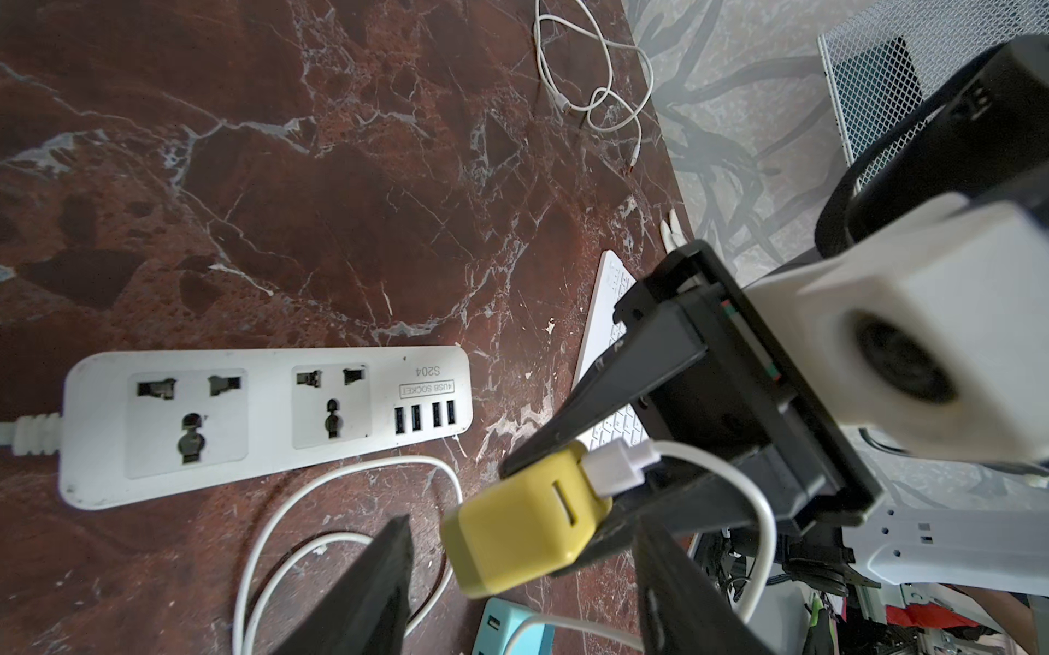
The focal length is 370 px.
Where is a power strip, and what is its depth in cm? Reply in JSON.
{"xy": [256, 415], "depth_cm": 15.1}
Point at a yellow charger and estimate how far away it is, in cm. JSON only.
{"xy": [525, 524], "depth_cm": 10.6}
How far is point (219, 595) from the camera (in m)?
0.157
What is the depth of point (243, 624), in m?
0.159
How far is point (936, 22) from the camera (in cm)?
41.0
